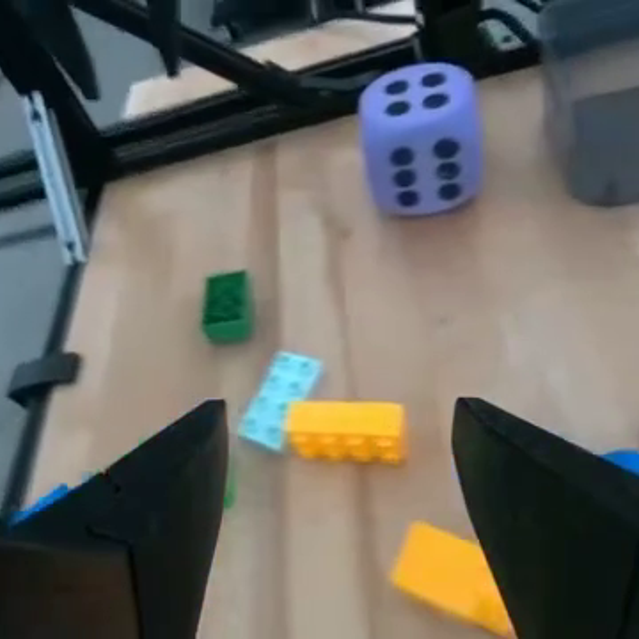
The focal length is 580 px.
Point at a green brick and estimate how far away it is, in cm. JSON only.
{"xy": [228, 309], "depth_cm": 40.7}
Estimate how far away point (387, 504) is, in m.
0.312
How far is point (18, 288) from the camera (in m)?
1.927
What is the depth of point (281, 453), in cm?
34.9
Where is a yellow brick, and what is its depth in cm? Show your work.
Pixel: (338, 428)
Edges: (288, 432), (403, 432)
Apparent span = 403 - 288 = 115 px
Real span ~ 6.4 cm
Depth = focal length * real span / apparent span = 580 * 6.4 / 115 = 32.3 cm
